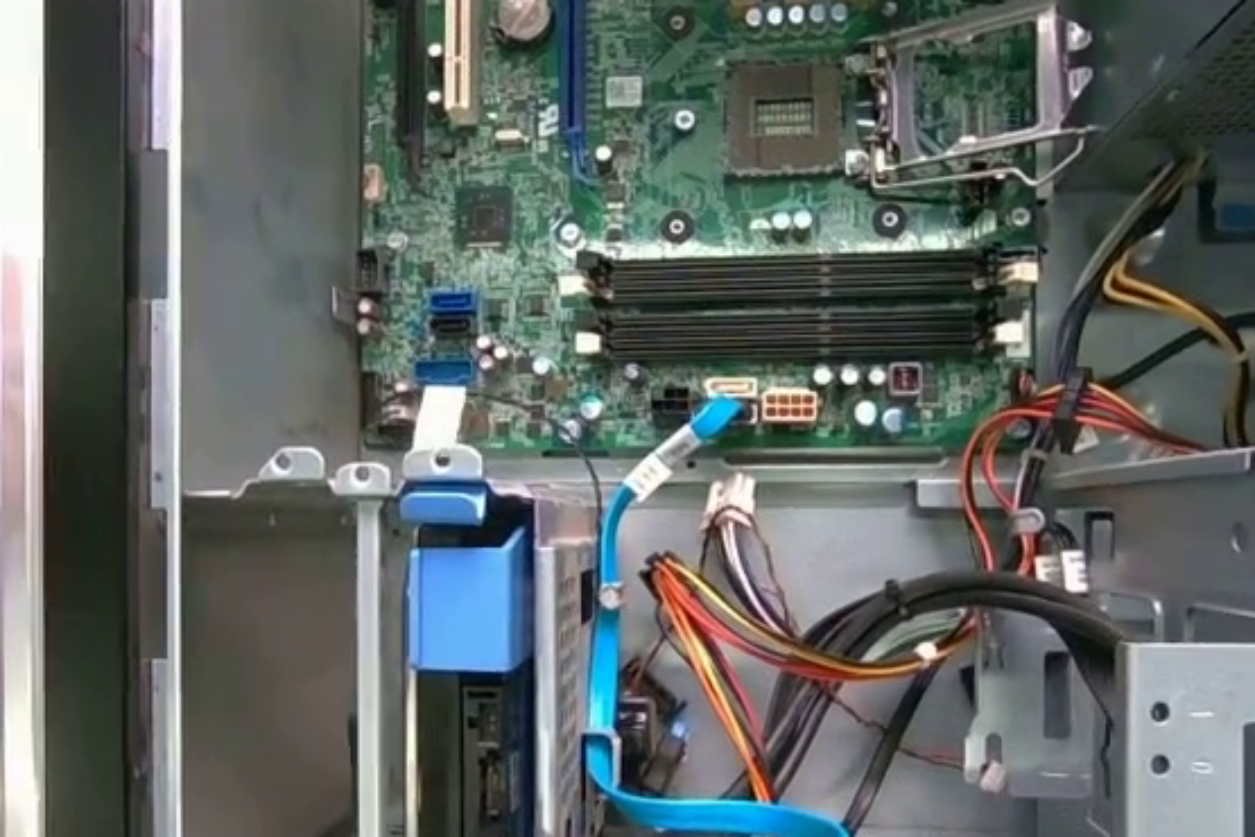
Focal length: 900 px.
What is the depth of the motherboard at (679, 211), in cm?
32.4
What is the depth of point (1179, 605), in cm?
21.3
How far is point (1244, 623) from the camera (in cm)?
18.5
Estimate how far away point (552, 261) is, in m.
0.329
